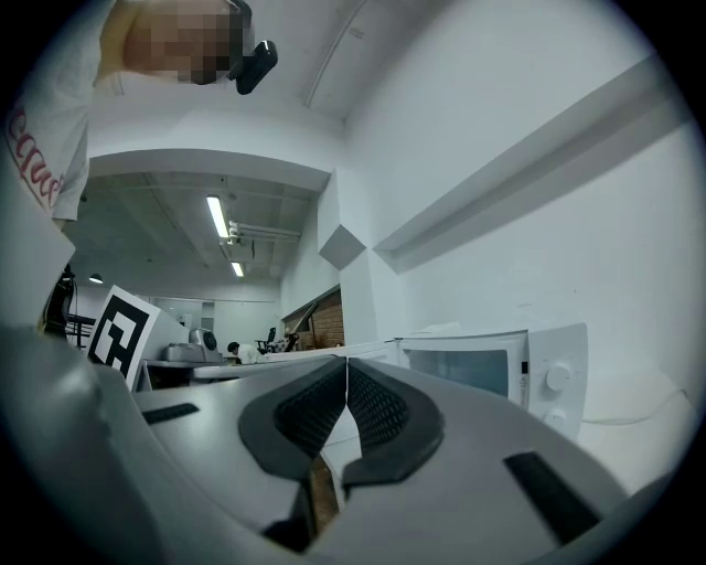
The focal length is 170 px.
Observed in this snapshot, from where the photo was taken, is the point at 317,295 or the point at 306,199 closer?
the point at 317,295

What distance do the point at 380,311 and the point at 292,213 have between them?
2702 mm

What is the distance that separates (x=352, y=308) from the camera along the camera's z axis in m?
1.050

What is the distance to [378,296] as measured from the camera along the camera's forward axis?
2.845ft

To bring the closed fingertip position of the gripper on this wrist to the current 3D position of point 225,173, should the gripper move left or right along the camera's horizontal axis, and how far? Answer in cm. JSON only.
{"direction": "left", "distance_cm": 91.0}

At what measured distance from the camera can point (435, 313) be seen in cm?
72.7

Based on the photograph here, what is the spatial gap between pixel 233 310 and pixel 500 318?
5975 millimetres

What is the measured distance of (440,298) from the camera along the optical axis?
0.709 metres

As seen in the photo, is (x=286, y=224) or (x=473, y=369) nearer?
(x=473, y=369)

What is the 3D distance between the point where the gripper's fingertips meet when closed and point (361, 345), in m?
0.335

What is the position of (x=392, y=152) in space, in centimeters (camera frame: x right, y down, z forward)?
(22.4, -70.5, 79.3)

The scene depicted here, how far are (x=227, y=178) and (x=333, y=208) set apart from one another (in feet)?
7.440

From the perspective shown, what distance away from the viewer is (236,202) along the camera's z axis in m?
2.375

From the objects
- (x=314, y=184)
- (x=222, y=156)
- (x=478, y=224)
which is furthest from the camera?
(x=314, y=184)

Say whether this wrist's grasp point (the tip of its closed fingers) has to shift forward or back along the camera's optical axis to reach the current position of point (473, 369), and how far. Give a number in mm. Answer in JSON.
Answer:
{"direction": "forward", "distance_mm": 365}

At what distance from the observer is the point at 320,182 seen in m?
1.191

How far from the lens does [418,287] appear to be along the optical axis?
2.718 feet

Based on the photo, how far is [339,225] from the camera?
3.013 feet

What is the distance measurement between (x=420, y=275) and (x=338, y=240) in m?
0.531

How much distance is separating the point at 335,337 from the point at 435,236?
141.4 cm

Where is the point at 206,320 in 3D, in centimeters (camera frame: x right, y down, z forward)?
(-469.3, 136.9, 428.4)

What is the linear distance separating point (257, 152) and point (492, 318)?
1564 millimetres

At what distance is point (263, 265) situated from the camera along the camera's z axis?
15.319 feet

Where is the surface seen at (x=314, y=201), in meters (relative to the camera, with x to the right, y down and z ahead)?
(-0.577, -1.191, 2.414)

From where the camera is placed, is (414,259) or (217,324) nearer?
(414,259)

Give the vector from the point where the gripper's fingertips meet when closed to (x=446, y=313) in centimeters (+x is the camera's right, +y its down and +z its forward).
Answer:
(42.6, 10.6, 57.0)

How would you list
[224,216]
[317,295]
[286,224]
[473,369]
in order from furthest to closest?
[286,224], [224,216], [317,295], [473,369]
